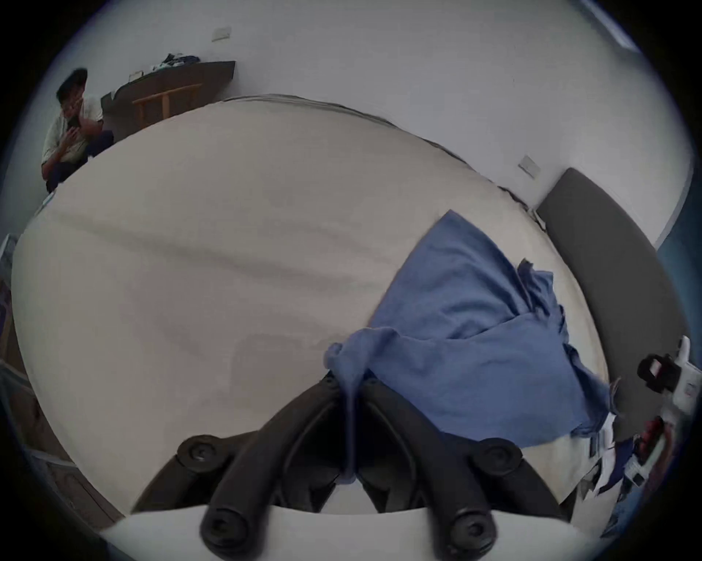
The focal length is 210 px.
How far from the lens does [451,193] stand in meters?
0.498

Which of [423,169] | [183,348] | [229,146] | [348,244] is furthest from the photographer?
[423,169]

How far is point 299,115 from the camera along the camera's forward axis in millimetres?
588

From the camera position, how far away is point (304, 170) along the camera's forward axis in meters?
0.325

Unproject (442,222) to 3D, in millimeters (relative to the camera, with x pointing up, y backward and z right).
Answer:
(104, -336, 161)

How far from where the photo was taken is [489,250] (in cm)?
32.3

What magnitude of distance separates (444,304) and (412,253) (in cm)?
8.3

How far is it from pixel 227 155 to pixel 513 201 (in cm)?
136.5

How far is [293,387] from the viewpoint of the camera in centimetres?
13.7

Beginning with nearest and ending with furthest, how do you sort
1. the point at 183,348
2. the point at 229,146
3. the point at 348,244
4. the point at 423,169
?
the point at 183,348
the point at 348,244
the point at 229,146
the point at 423,169

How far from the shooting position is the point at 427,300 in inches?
8.47

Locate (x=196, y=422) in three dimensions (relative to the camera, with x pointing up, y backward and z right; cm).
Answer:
(-9.9, -9.6, -10.8)

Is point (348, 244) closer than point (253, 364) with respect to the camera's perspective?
No

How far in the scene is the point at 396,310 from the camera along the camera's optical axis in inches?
7.93

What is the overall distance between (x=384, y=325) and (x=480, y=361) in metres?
0.120

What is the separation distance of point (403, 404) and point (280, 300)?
135 millimetres

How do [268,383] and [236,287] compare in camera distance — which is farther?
[236,287]

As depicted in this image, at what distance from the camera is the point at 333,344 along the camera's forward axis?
15.7cm

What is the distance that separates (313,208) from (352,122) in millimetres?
728

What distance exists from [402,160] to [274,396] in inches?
24.80

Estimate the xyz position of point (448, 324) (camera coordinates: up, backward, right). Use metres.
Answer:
(-0.046, -0.201, 0.102)

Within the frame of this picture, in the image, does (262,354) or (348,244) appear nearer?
(262,354)

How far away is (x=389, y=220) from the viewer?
0.304m
